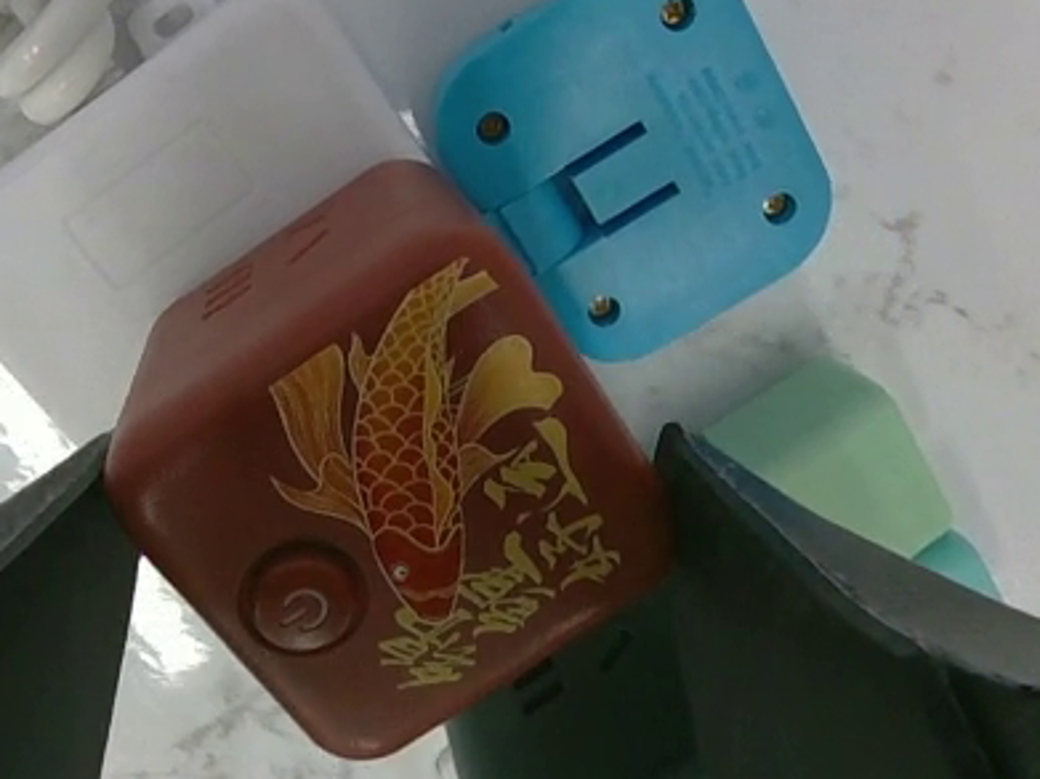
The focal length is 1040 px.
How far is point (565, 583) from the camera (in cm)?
13.2
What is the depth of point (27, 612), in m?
0.10
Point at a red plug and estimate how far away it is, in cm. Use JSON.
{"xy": [392, 471], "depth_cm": 12.7}
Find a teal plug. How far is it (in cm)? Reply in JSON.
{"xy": [844, 445], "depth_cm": 20.3}
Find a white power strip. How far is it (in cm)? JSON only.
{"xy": [139, 192], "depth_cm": 18.8}
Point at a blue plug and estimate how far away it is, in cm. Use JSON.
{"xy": [631, 152], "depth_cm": 18.1}
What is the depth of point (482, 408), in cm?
12.6
